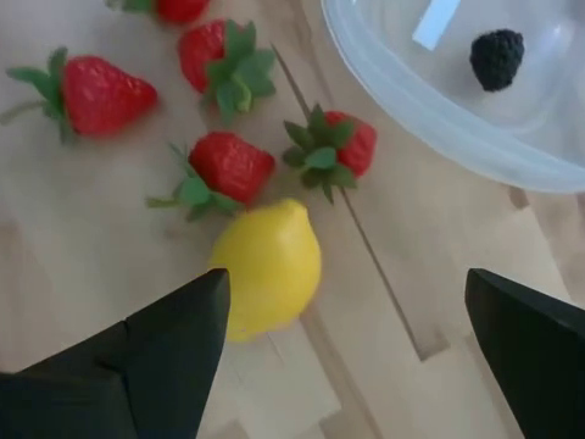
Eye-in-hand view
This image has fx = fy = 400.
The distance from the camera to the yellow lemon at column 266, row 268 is 15.0 cm.
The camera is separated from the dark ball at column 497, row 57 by 17.1 cm.
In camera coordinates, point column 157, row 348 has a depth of 6.7 cm.
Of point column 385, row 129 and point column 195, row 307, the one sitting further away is point column 385, row 129.
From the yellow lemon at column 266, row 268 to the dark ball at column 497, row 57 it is 13.9 cm.
